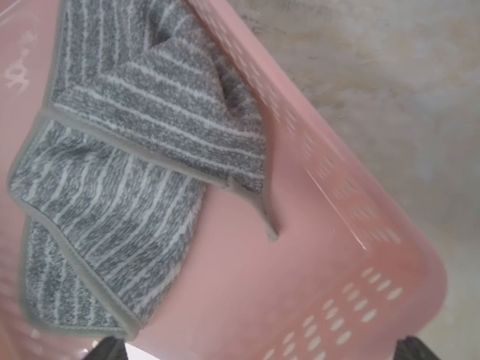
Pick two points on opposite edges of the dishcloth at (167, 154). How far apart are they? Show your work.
Actual size ≈ 17.3 cm
Opposite edges: (20, 151), (267, 157)
Size in the image = sqrt((267 - 20)^2 + (157 - 151)^2) = 247 px
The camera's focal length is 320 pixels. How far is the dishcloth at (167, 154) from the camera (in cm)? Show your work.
Depth = focal length * actual size / size in the image = 320 * 17.3 / 247 = 22.4 cm
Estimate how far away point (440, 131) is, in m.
0.219
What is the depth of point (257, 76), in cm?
16.9
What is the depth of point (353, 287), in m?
0.197
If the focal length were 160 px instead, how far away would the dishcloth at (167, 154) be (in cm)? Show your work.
Depth = focal length * actual size / size in the image = 160 * 17.3 / 247 = 11.2 cm
